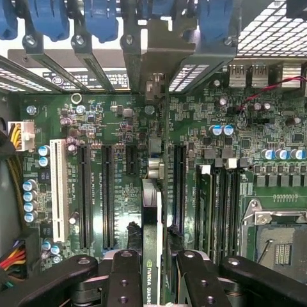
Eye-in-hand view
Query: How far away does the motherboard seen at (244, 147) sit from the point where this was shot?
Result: 22.1cm
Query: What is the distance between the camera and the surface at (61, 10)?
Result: 8.8cm
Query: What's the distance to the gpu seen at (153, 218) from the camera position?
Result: 13.8cm
